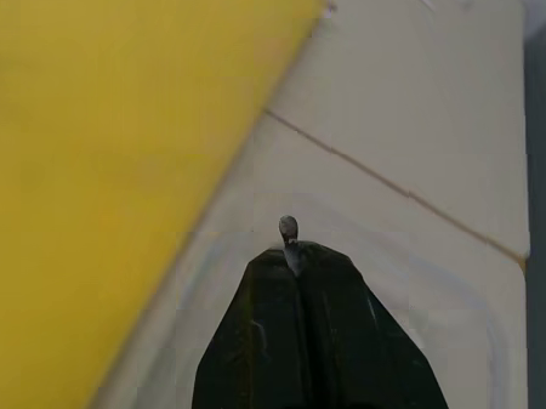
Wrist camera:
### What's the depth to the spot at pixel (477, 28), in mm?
The depth is 438 mm.

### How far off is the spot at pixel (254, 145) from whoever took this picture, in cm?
The camera is 26.1 cm from the spot at pixel (254, 145).

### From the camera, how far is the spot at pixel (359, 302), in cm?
I'd estimate 7.2 cm.

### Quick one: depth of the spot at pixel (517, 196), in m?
It's roughly 0.333 m from the lens.

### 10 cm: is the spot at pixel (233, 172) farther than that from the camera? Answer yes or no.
Yes.

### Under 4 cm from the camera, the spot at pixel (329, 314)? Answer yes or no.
No.

